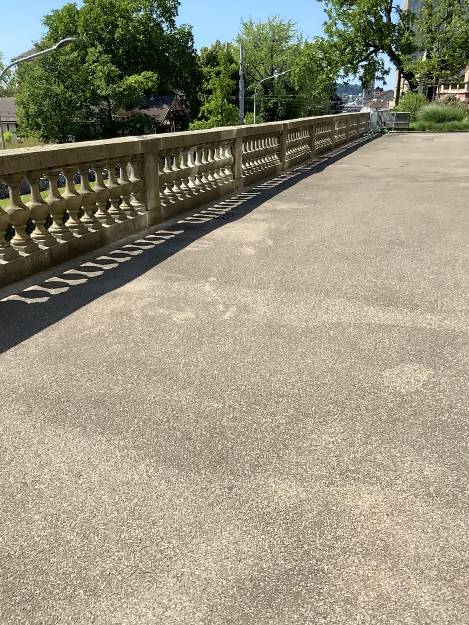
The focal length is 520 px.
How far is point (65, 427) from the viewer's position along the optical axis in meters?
2.52

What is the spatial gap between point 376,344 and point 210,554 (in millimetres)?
1979

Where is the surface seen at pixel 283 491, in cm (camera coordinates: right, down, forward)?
(20, 75, 212)

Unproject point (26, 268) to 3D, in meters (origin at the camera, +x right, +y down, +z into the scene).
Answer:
(-1.93, -0.35, 4.86)

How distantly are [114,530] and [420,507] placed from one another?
1174 millimetres

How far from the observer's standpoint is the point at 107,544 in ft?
6.08

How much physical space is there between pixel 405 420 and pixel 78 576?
166cm

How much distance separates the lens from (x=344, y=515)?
78.7 inches

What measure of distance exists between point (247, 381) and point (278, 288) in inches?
61.2

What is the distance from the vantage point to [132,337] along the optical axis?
138 inches

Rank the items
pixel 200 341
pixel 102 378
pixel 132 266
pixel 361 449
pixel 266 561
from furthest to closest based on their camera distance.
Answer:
1. pixel 132 266
2. pixel 200 341
3. pixel 102 378
4. pixel 361 449
5. pixel 266 561

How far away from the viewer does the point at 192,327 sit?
365cm

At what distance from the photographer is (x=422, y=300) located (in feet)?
13.4

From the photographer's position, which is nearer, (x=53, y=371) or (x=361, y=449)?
(x=361, y=449)

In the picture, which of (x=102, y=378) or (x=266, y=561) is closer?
(x=266, y=561)

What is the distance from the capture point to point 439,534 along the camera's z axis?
6.27 ft

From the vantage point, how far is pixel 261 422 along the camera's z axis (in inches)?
102

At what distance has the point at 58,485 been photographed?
84.1 inches

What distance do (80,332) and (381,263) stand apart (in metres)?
2.88

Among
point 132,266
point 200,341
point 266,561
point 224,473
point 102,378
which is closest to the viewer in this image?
point 266,561

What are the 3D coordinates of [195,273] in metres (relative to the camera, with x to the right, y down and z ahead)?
(-0.35, -0.29, 4.75)

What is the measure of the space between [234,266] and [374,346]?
192 cm

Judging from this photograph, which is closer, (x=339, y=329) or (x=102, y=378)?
(x=102, y=378)
